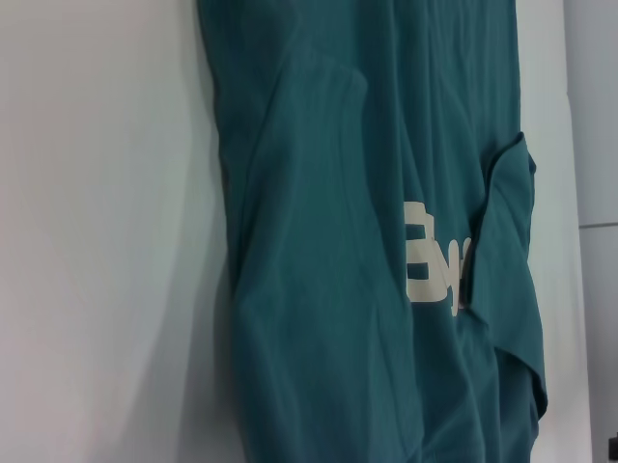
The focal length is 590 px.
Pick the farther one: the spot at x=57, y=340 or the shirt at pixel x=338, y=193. the shirt at pixel x=338, y=193
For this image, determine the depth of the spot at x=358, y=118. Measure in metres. approx. 0.28 metres
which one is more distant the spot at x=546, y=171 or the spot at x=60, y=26 the spot at x=546, y=171
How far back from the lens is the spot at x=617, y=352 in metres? approx. 0.85 metres
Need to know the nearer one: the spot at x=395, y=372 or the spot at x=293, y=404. the spot at x=293, y=404
